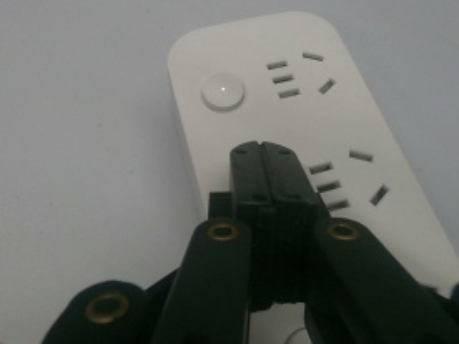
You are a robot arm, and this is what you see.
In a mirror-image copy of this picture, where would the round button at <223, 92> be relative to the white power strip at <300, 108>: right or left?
right

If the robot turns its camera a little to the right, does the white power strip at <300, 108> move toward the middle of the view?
yes

